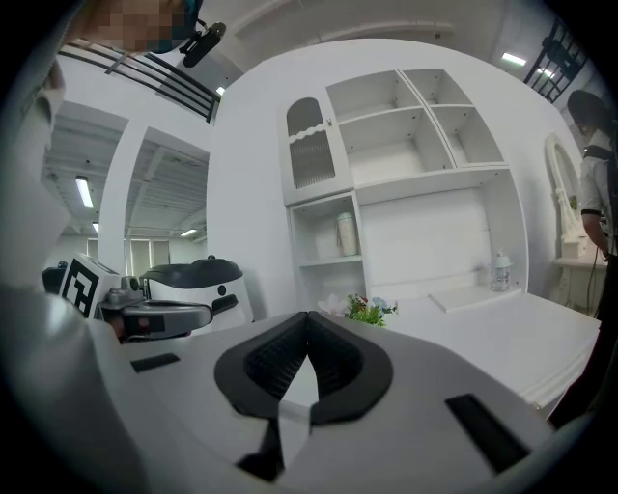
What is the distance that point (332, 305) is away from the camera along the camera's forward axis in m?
0.302

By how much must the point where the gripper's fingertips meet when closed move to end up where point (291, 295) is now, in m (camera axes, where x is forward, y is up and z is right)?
(0.762, -0.268, -0.108)

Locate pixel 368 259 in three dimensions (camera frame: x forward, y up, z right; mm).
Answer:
(702, -77, 294)

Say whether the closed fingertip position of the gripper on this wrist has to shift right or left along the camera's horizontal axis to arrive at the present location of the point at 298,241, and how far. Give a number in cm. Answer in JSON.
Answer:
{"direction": "left", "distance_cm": 4.0}

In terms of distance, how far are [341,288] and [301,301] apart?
0.258 metres

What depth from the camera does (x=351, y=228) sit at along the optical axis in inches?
24.15

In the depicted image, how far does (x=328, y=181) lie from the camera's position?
527 mm

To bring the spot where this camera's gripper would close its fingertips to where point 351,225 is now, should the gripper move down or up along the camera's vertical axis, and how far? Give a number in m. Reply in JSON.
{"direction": "up", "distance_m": 0.133}

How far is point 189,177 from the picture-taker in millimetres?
1982

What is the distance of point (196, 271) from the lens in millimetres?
571

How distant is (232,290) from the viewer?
2.342ft

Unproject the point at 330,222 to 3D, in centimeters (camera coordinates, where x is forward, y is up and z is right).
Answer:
(78.0, 11.6, 11.4)

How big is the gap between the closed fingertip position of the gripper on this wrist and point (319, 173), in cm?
55.4

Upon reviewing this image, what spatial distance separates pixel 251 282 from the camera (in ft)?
3.348

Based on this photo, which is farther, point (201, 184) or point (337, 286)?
point (201, 184)

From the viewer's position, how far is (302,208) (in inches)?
24.11

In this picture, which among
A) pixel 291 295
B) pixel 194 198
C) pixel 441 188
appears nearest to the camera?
pixel 441 188

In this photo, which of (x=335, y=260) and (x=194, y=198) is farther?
(x=194, y=198)

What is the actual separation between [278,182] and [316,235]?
44.9cm

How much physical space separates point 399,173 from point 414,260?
44.7 cm

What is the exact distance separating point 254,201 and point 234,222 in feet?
0.888

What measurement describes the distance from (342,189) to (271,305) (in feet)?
2.767

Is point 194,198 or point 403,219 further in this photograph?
point 194,198

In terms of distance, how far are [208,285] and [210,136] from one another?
1971mm

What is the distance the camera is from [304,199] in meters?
0.567

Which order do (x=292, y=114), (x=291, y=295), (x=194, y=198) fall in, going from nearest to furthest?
(x=292, y=114), (x=291, y=295), (x=194, y=198)

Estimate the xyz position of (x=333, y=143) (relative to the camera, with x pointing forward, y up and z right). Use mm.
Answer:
(522, 409, 97)
